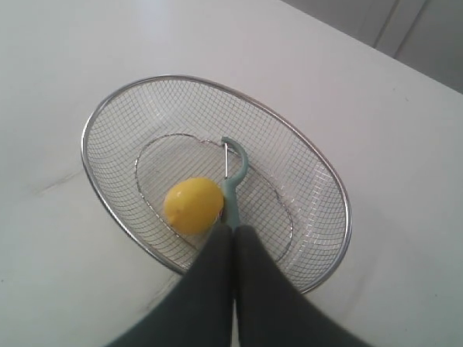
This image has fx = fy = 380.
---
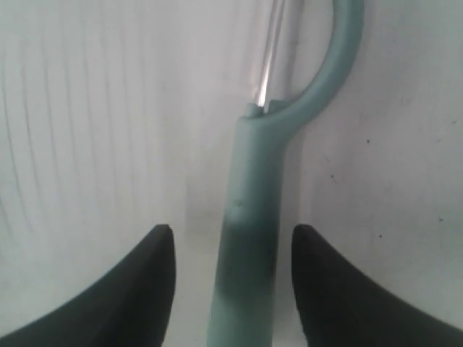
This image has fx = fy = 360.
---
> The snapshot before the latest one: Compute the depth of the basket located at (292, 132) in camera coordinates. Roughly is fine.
45 centimetres
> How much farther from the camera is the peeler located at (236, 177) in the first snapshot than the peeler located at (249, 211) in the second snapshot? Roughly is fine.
35 centimetres
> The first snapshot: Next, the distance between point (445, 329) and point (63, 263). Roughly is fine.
40 centimetres
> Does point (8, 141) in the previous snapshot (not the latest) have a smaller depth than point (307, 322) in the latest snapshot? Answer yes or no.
No
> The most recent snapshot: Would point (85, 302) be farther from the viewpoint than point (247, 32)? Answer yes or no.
No
